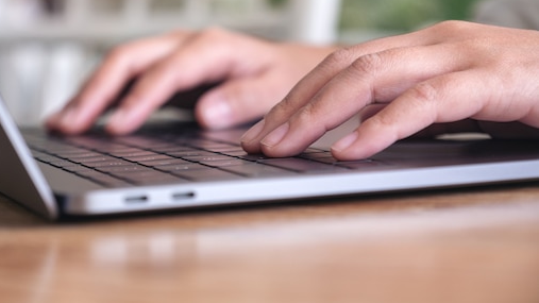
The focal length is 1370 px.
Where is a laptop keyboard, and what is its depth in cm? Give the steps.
Position in the image: (174, 158)
Endpoints: (31, 149), (372, 165)
Size in the image = √((372 − 31)² + (165 − 149)²) = 341 px
True size ≈ 15.0 cm
Distance = focal length × true size ÷ size in the image = 1370 × 15.0 ÷ 341 = 60.3 cm
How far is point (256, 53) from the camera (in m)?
0.779
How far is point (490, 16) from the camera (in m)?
0.791
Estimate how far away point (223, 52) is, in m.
0.773
